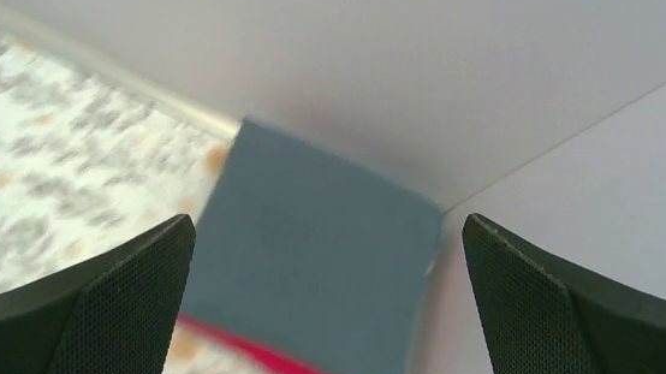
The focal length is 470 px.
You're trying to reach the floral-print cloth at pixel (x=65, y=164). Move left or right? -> left
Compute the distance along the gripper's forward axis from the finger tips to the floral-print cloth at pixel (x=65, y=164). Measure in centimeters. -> 23.1 centimeters
